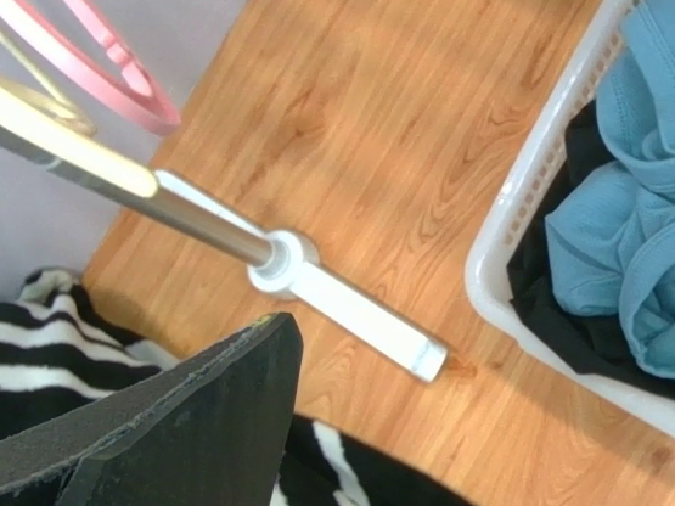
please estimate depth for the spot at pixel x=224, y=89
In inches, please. ~33.0 inches
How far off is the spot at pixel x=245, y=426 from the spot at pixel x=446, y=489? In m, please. ~0.506 meters
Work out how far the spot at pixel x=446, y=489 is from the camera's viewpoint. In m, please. ~0.598 meters
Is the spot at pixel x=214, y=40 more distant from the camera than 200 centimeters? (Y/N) N
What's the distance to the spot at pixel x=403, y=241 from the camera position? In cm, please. ~67.7 centimeters
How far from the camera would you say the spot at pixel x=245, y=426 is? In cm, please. ~12.6 centimeters
